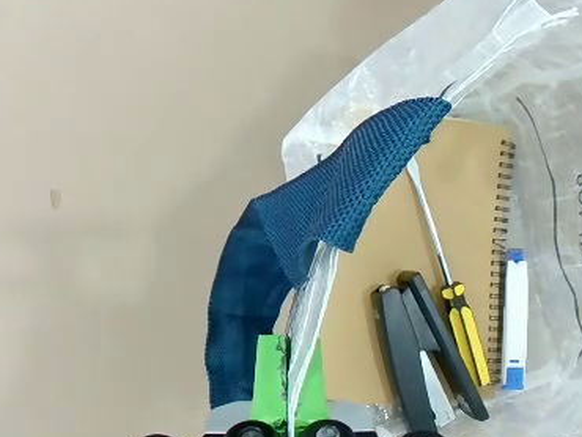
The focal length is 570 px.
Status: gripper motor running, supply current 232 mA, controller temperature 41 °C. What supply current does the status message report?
The reported supply current is 232 mA.
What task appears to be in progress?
Handling the opening of a bag
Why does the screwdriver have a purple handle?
Its handle is yellow and black.
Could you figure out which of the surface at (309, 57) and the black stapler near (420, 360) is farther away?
The surface at (309, 57).
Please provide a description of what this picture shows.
A gripper with green fingers is at the edge of a clear plastic bag with blue mesh fabric along its opening, and the bag holds a notebook, a stapler, a screwdriver and a white and blue item.
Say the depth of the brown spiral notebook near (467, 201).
37.3 cm.
